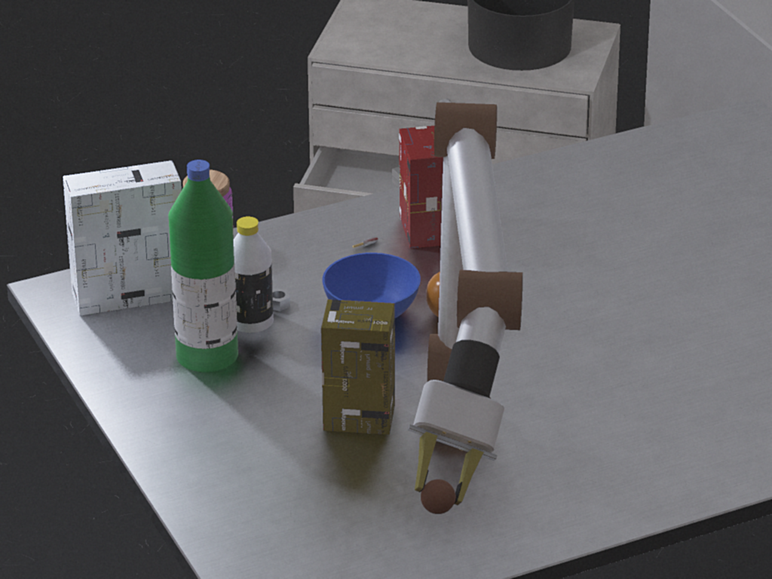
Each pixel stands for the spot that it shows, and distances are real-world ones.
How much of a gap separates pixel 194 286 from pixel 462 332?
53.0cm

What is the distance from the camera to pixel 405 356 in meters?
4.086

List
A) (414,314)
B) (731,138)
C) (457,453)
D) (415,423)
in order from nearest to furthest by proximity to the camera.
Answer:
(415,423) → (457,453) → (414,314) → (731,138)

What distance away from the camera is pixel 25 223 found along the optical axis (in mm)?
5799

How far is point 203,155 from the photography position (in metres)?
6.017

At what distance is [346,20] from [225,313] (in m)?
1.618

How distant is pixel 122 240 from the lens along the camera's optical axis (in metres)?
4.125

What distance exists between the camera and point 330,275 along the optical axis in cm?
417.9

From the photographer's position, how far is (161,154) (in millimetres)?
6021

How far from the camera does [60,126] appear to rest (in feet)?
20.085

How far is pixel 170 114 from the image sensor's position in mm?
6162

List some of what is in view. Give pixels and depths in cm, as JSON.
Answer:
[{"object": "nut", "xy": [280, 299], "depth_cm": 417.7}]

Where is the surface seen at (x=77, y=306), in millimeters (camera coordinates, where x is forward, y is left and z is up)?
(4185, 447, -25)

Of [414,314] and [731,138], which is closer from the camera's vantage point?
[414,314]

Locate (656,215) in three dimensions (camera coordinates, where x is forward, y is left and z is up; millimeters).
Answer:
(4396, -411, 113)

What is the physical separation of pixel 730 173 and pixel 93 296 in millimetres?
1031

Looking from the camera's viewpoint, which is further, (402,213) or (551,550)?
(402,213)

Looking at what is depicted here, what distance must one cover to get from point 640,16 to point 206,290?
107.90 inches
